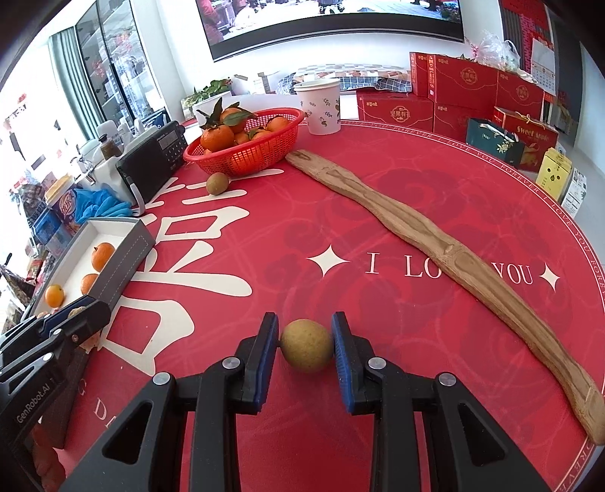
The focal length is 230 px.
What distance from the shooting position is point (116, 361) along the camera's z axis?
0.14 m

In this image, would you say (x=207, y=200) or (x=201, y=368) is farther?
(x=207, y=200)

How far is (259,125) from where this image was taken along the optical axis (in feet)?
1.06

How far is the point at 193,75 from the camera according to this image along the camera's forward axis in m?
1.36

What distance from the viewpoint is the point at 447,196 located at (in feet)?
0.61

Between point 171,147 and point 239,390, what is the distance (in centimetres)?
41.8

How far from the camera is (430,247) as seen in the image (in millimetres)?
144

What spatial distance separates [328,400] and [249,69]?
6.625 ft

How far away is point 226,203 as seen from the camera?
242 millimetres

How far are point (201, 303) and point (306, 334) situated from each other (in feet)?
0.32

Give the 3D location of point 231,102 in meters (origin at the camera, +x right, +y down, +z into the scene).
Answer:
(-0.126, -0.268, 0.320)

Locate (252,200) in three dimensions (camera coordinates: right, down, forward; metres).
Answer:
(-0.054, -0.062, 0.234)

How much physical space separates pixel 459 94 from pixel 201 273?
137.5 cm

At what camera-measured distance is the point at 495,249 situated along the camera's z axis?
5.49 inches

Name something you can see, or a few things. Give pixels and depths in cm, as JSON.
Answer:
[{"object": "red basket", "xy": [241, 158], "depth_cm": 23.7}, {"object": "round longan", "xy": [306, 344], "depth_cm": 10.1}, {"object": "round red tablecloth", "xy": [435, 211], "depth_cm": 17.7}]

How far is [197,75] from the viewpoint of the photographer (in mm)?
1361

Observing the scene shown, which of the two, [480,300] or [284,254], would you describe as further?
[284,254]

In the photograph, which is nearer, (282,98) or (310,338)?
(310,338)
